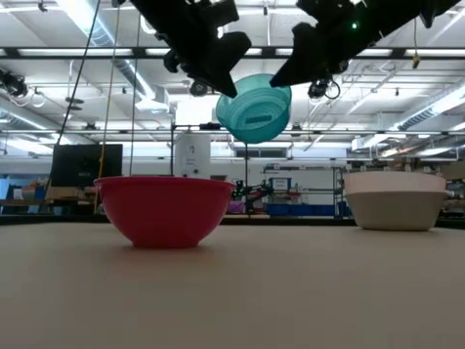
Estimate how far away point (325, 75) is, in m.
0.488
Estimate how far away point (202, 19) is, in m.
0.431
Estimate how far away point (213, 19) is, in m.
0.439
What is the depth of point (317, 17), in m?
0.426
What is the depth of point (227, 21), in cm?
45.4
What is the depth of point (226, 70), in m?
0.399
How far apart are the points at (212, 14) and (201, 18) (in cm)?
1.9
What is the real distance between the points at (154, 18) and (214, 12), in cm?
8.4
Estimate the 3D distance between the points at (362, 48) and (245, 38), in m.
0.158
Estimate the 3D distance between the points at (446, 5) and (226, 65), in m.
0.292
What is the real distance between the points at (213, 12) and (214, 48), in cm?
7.2
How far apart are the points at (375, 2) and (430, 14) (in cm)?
6.3
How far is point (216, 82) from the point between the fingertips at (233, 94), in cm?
5.1
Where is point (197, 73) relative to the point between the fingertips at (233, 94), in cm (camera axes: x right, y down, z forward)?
-5.6, -2.3, -3.5
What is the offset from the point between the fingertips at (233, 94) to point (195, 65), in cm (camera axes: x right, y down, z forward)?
-5.8, -3.4, -3.6
